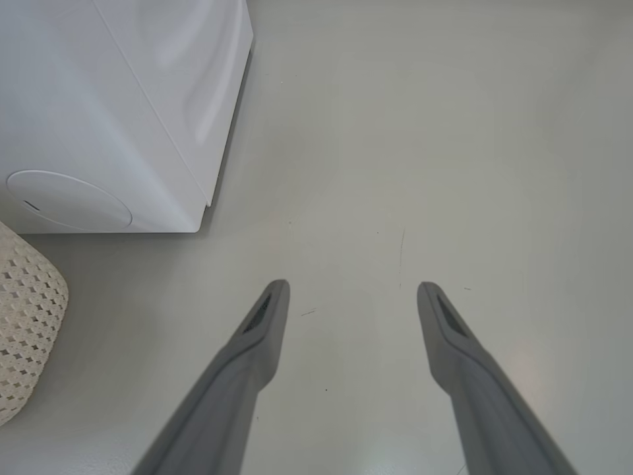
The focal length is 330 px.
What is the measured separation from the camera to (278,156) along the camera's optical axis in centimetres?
42.7

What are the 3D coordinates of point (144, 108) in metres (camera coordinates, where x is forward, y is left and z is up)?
(0.261, 0.135, 0.101)

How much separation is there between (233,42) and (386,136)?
0.252 m

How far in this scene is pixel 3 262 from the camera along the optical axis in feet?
0.902

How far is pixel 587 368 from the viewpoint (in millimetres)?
256

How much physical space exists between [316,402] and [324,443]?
0.032 meters

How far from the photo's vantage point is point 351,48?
53.6 centimetres

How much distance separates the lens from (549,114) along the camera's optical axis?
16.33 inches

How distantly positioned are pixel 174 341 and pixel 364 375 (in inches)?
7.26

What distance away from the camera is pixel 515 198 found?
1.156 ft

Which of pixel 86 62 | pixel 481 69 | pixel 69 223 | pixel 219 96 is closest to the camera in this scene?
pixel 86 62

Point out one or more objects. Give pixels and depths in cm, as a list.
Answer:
- washing machine [86,99]: 21.4 cm

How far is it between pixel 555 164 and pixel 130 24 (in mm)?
458

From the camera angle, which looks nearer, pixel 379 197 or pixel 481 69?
pixel 379 197

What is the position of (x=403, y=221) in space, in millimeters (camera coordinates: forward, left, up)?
(355, -99, 17)

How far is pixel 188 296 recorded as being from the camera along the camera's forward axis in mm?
342

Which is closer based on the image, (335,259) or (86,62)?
(86,62)

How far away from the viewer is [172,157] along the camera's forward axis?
0.305m
